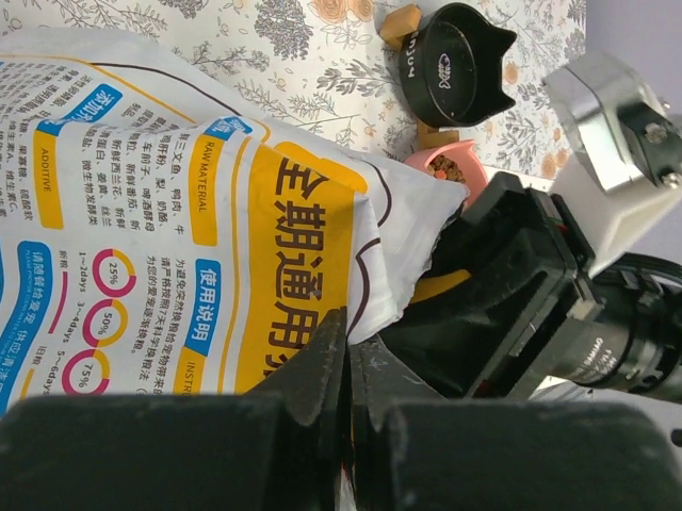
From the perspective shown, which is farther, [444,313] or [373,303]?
[444,313]

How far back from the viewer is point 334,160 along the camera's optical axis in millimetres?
168

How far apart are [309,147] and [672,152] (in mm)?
121

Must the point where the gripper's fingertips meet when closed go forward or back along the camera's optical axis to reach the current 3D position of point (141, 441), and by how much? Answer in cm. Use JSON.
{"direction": "back", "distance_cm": 11.7}

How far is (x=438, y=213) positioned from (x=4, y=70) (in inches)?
8.12

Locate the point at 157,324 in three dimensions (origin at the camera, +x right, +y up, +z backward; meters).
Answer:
(-0.067, -0.025, -0.169)

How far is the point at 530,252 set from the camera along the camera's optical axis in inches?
6.45

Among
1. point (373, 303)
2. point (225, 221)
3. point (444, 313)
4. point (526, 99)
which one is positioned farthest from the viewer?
point (526, 99)

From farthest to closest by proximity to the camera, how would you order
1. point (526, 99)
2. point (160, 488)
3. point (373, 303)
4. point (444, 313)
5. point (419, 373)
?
point (526, 99) → point (419, 373) → point (444, 313) → point (373, 303) → point (160, 488)

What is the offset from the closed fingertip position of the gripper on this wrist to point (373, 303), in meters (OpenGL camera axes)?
(0.007, 0.006, 0.016)

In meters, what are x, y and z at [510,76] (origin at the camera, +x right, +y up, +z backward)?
(0.233, 0.246, -0.620)

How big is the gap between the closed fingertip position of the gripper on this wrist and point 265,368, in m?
0.03

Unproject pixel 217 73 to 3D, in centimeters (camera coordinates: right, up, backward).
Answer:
(-10.4, 15.3, -38.9)

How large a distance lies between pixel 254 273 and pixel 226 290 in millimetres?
12

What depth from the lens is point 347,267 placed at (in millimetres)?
143

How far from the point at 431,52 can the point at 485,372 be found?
408mm

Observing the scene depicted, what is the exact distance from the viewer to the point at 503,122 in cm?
61.9

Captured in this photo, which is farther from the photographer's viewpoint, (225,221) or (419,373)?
(419,373)

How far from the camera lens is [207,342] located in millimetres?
163

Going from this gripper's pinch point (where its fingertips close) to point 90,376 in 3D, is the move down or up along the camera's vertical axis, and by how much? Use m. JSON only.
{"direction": "down", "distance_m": 0.026}

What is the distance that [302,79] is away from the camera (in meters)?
0.44

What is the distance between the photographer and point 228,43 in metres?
0.39

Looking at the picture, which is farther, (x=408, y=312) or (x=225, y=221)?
(x=408, y=312)

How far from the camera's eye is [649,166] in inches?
5.84

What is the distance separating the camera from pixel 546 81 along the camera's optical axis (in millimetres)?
171

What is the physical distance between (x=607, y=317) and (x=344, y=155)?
0.427ft
